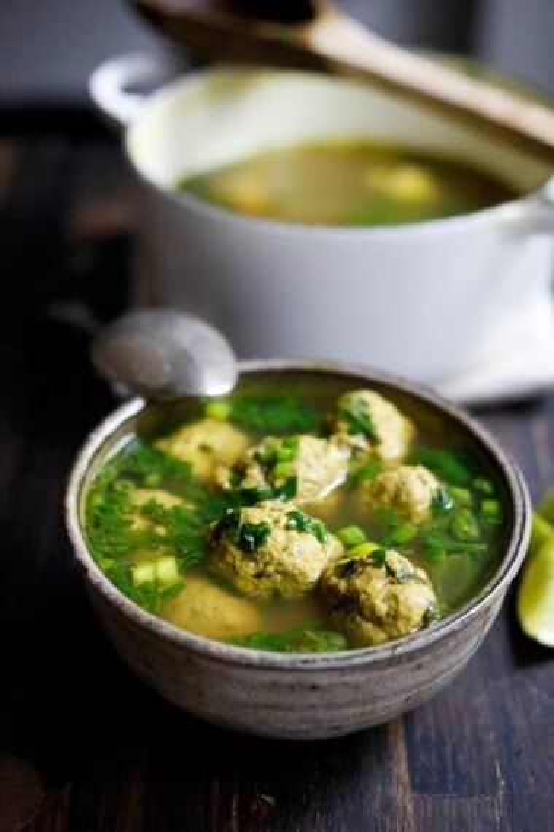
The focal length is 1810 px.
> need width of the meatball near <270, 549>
4.0cm
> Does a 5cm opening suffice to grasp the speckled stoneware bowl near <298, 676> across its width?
no
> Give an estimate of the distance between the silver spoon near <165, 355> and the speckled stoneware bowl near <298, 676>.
16.5cm
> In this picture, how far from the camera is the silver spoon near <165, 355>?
65.9cm
